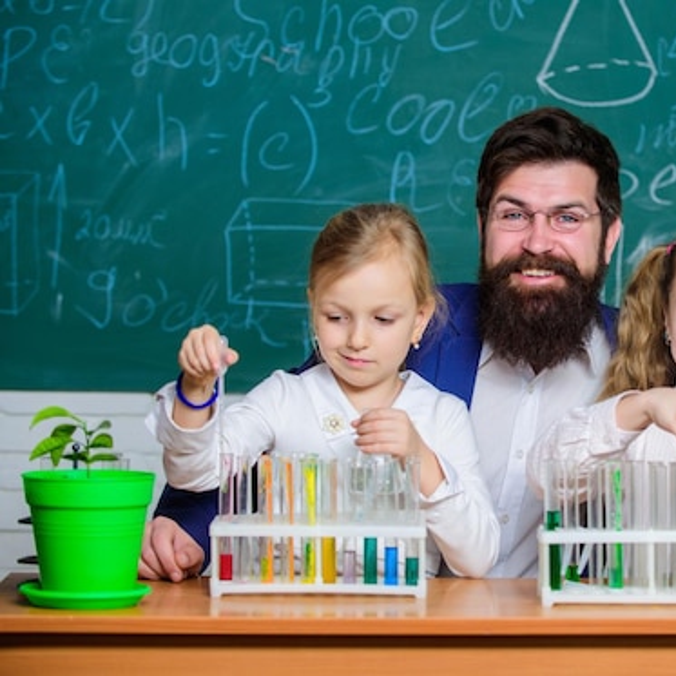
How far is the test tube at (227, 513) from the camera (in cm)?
291.1
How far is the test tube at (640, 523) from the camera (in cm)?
285.9
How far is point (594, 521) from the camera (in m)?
2.872
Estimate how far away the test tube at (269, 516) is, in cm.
289.8
